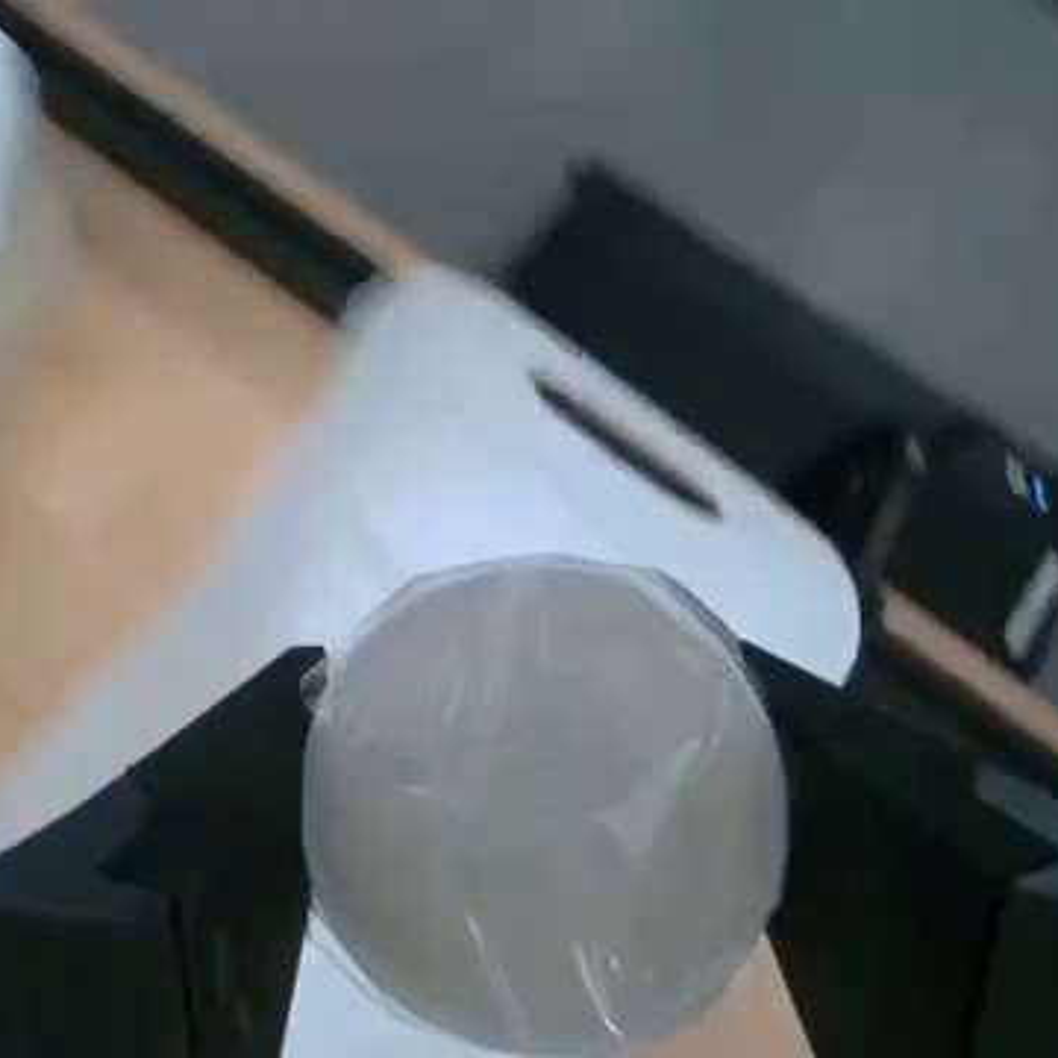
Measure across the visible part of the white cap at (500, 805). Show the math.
Actual size ~ 4.3 cm
Edge pixels: (304, 805), (786, 805)
Apparent size = 786 - 304 = 482 px
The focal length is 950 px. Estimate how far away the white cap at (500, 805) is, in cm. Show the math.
Depth = focal length * actual size / apparent size = 950 * 4.3 / 482 = 8.5 cm
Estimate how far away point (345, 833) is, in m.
0.083
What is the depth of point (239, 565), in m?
0.244
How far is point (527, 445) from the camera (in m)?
0.231
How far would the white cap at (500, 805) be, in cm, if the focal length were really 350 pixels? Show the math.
Depth = focal length * actual size / apparent size = 350 * 4.3 / 482 = 3.1 cm
